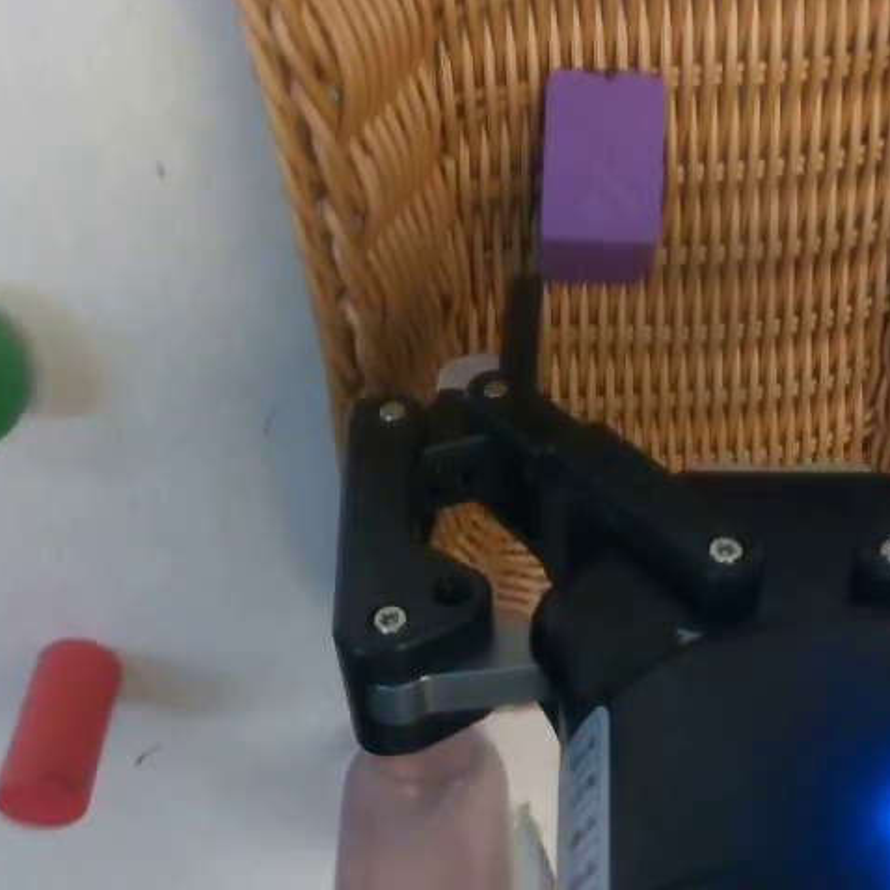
> Should the purple block at pixel 604,118 go down or up in the frame in order to reach the green ball?
Down.
> If you start at the basket at pixel 868,146 and move toward the green ball in the picture, do you go down or up?
Down.
> To reach the green ball, does the basket at pixel 868,146 need to go left or right, judging by the image?
Left.
> I need the green ball at the purple block at pixel 604,118. Do I move it left or right in the picture?
Right.
> With fingers that open to 1.7 in, is the purple block at pixel 604,118 too wide for the gripper to close around it? Yes or no?
No.
